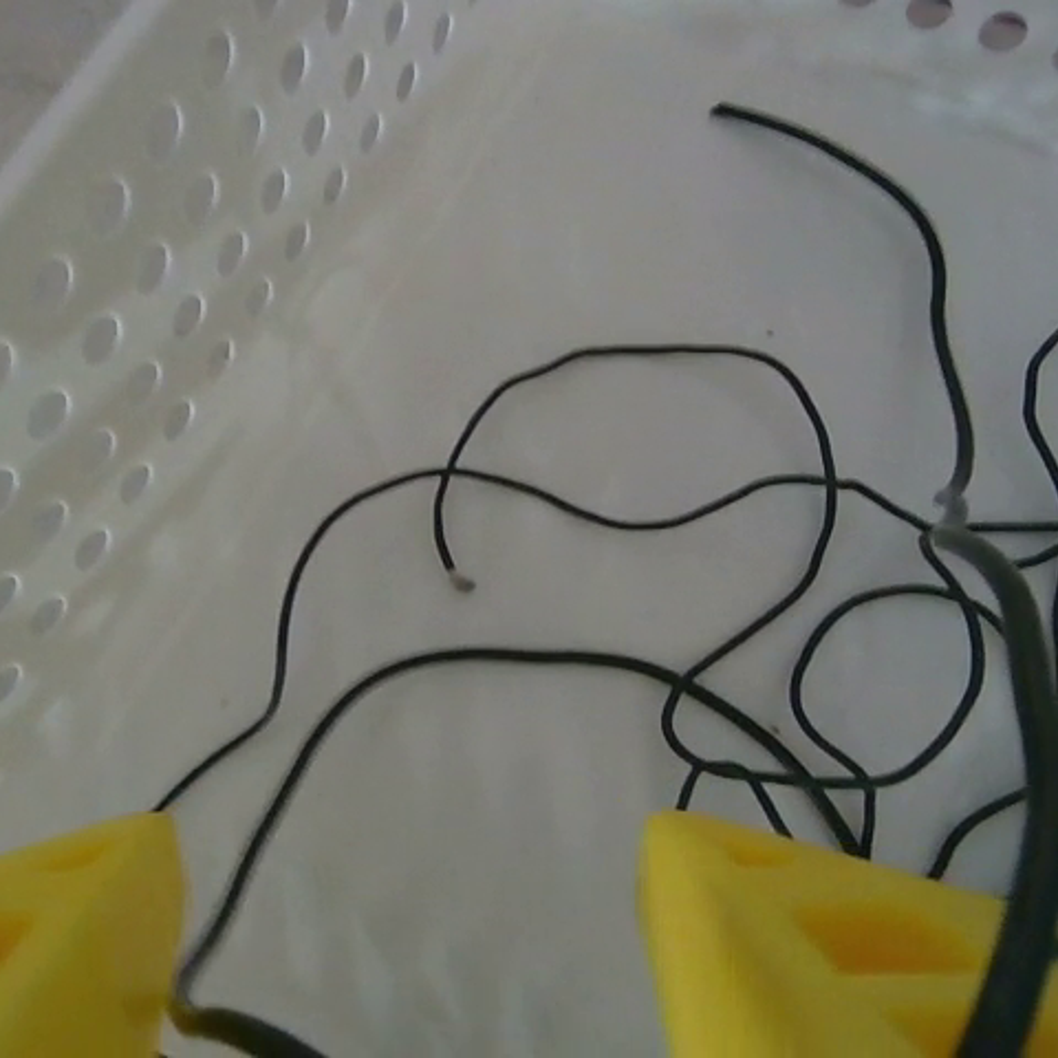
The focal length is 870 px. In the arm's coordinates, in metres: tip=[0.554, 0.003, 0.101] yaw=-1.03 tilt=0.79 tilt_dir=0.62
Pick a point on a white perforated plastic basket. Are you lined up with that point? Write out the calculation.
White perforated plastic basket: pixel (289, 225)
Going straight down, the gripper lands at: (437, 847)
Offset right in the image ≈ -0.025 m
Offset up in the image ≈ 0.116 m
Image right, in the arm's axes = (cos(yaw), sin(yaw)) = (cos(-1.03), sin(-1.03)) = (0.515, -0.857)
Image up, in the arm's axes = (-sin(yaw), cos(yaw)) = (0.857, 0.515)
Move = offset right · image right + offset up · image up = -0.025 · (0.515, -0.857) + 0.116 · (0.857, 0.515) = (0.087, 0.081) m
Goal = tip + move = (0.554, 0.003) + (0.087, 0.081) = (0.641, 0.084) m
Distance to move = √(0.087² + 0.081²) = 0.119 m
Lined up (within 0.02 m)? 0.119 ≥ 0.02, so no
